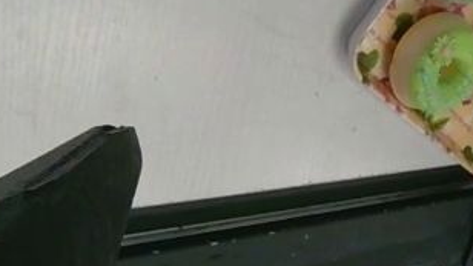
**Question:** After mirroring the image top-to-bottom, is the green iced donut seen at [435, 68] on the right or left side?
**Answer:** right

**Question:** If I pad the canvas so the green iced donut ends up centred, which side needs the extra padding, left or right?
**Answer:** right

